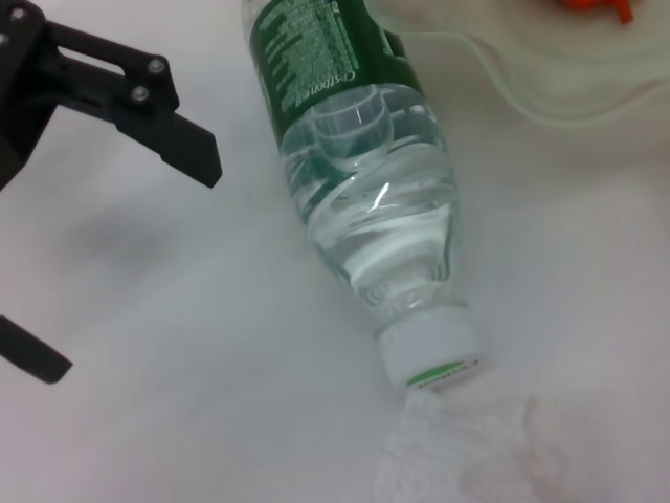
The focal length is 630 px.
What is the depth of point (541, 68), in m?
0.26
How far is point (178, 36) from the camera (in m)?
0.31
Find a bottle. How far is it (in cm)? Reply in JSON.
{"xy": [356, 178], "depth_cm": 20.1}
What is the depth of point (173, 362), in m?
0.25
